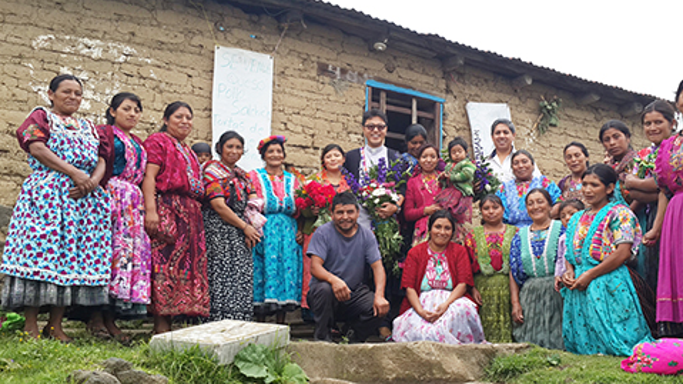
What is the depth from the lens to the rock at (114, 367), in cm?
280.7
